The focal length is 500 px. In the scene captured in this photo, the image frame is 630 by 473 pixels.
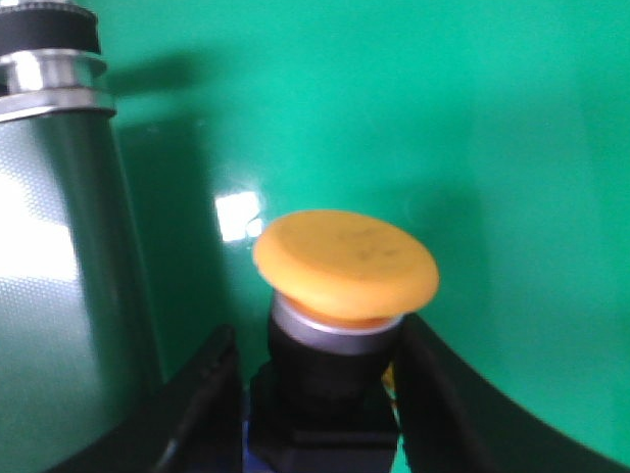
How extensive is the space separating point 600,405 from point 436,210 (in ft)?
0.318

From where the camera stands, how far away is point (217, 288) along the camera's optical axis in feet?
0.616

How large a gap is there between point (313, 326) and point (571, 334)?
0.143 meters

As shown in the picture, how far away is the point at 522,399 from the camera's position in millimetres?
195

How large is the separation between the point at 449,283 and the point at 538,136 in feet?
0.207

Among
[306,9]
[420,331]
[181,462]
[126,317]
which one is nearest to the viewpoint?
[181,462]

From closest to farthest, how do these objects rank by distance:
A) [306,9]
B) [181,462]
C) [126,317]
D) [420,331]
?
[181,462]
[420,331]
[126,317]
[306,9]

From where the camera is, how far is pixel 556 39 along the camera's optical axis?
18.3cm

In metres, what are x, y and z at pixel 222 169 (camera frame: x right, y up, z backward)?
(-0.034, 0.025, -0.184)

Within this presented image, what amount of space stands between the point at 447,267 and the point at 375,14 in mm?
96

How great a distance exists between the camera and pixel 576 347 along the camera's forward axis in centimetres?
19.3

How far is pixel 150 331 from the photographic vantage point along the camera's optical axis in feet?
0.456

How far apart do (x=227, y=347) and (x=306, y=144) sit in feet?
0.336

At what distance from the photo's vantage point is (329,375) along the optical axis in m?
0.092

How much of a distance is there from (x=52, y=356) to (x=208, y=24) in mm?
123

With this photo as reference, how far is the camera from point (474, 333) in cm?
19.2

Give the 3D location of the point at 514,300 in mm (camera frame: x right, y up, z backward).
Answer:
(75, -24, -191)

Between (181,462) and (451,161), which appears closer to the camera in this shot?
(181,462)

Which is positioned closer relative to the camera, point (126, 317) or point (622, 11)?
point (126, 317)

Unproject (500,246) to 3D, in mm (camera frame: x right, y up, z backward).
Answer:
(70, -4, -190)

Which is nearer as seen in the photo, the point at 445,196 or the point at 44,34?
the point at 44,34

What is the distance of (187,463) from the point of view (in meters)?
0.071

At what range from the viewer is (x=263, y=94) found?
0.598 feet
